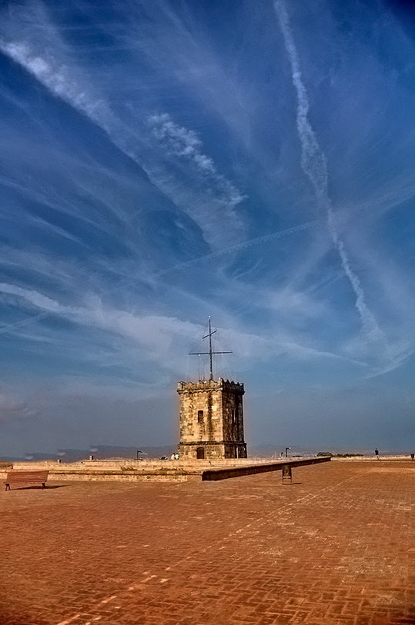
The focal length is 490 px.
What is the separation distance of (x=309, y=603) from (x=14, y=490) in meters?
13.8

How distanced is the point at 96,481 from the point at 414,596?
48.2ft

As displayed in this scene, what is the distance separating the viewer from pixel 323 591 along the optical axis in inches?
191

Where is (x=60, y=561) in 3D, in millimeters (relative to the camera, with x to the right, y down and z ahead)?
(-1881, 3190, 6270)

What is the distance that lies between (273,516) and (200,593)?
463 centimetres

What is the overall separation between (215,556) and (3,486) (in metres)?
14.0

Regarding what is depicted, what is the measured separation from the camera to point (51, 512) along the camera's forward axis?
34.0 feet

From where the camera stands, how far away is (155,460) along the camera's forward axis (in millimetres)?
39375

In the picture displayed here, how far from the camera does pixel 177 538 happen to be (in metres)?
7.47

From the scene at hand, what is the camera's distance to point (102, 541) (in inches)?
292

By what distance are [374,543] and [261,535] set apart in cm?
167

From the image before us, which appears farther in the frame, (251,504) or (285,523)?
(251,504)

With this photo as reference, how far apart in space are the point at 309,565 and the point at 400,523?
3281 millimetres

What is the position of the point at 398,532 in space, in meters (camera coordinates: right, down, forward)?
(2.96, 3.41, 7.60)

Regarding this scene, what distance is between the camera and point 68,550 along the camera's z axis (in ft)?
22.6

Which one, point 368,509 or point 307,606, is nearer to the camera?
point 307,606

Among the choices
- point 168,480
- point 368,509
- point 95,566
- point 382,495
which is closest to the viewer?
point 95,566

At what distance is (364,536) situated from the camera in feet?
24.2

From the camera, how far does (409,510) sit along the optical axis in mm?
9766

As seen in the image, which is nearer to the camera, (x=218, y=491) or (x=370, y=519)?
(x=370, y=519)

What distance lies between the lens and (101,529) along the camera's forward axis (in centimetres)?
838

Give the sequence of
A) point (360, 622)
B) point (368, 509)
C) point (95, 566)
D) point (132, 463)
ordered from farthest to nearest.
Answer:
point (132, 463)
point (368, 509)
point (95, 566)
point (360, 622)

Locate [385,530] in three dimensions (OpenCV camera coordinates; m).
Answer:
(2.84, 3.48, 7.83)
